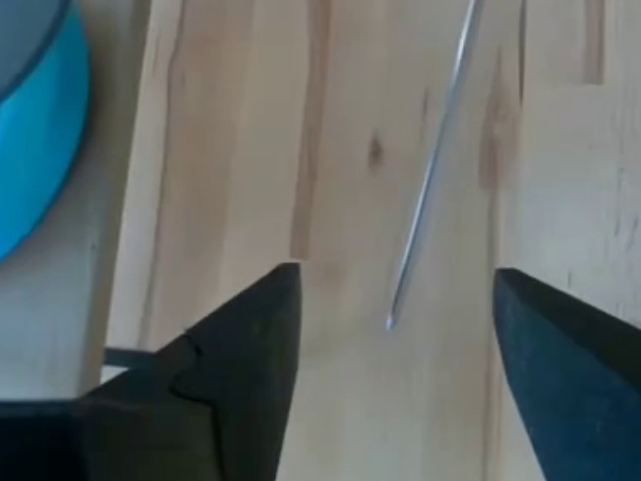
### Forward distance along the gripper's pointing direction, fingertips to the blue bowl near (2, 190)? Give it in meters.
roughly 0.06m

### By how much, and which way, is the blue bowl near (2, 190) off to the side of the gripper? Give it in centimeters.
left 11cm

